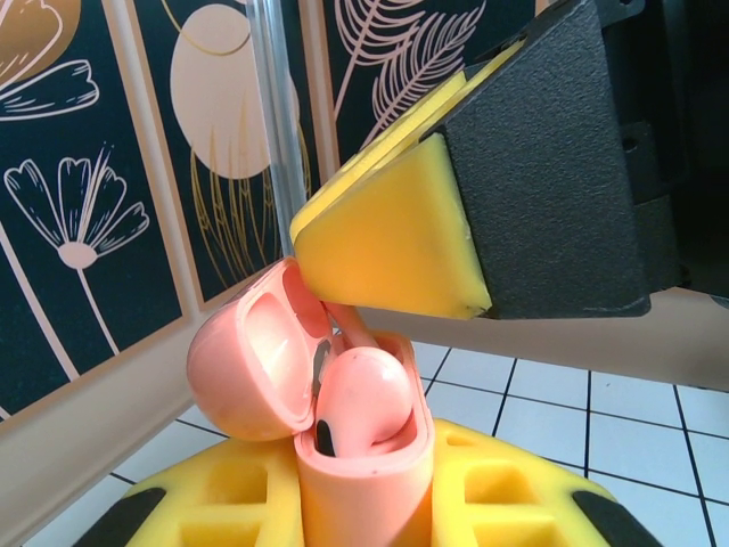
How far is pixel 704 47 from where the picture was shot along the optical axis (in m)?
0.082

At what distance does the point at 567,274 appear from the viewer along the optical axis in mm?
83

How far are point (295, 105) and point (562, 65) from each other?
75.1cm

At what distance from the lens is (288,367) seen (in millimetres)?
74

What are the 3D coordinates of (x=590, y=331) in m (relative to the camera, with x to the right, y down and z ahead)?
(0.348, 0.084, 0.684)

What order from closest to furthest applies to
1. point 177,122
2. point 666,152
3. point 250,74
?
point 666,152
point 177,122
point 250,74

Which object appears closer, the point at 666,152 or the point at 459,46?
the point at 666,152

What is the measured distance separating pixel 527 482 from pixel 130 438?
0.633 m

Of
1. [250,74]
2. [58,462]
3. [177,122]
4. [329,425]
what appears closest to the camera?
[329,425]

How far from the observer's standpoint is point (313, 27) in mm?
702

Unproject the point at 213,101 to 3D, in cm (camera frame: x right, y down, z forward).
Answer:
(-21.9, -25.7, 66.1)

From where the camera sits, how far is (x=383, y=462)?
0.061m

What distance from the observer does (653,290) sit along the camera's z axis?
94 millimetres

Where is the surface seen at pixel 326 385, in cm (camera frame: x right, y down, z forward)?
(-0.6, 1.7, 6.9)

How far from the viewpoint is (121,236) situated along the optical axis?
551 mm

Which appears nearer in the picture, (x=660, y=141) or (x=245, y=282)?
(x=660, y=141)

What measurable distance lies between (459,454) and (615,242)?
0.048 m

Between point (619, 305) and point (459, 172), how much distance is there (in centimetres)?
4.2

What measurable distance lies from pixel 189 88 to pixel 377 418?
2.191 feet

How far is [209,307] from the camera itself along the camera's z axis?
683mm

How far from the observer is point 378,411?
0.217 ft

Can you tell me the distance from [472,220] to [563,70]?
29mm
